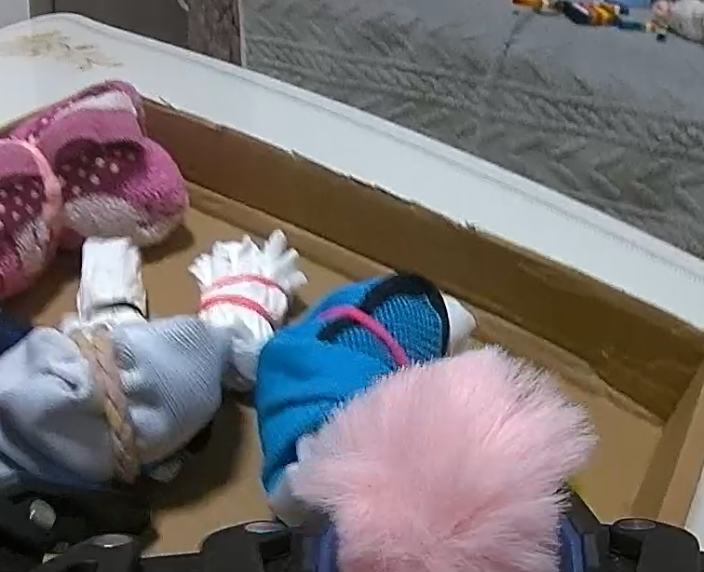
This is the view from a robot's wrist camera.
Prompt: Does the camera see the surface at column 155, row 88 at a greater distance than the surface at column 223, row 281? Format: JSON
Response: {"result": true}

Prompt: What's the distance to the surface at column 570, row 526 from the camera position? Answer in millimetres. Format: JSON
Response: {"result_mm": 102}

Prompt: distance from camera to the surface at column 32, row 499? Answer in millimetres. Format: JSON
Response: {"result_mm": 160}

